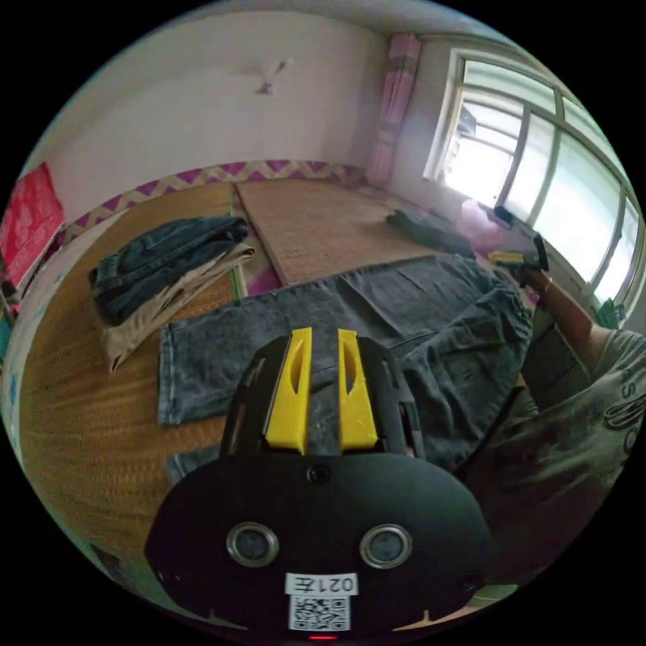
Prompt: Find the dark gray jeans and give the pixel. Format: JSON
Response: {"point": [417, 303]}

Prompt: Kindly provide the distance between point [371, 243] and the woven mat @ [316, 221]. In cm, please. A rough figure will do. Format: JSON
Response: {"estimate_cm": 32}

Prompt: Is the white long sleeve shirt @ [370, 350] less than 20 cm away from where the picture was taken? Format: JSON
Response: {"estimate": null}

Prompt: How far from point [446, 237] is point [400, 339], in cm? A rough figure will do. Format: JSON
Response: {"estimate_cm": 91}

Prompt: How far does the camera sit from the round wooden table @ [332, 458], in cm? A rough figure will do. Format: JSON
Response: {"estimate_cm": null}

